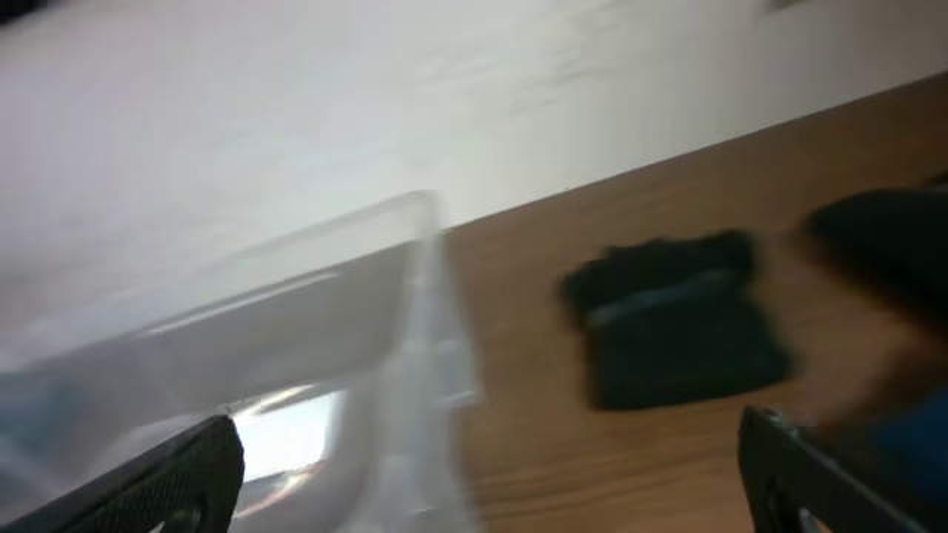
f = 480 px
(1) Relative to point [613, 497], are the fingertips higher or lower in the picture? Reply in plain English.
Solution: In the picture, the fingertips appear higher than point [613, 497].
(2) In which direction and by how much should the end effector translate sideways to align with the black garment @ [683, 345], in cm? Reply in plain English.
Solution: Taken left-right from the claw, the black garment @ [683, 345] is located 12.7 cm right.
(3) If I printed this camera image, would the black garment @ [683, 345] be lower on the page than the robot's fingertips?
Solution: No.
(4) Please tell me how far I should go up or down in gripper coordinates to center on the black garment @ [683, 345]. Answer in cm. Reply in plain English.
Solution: In the gripper frame, the vertical correction needed to align with the black garment @ [683, 345] is 9.2 cm down.
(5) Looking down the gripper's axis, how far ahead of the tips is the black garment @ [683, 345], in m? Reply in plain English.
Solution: The approach depth from the fingertips to the black garment @ [683, 345] is about 0.170 m.
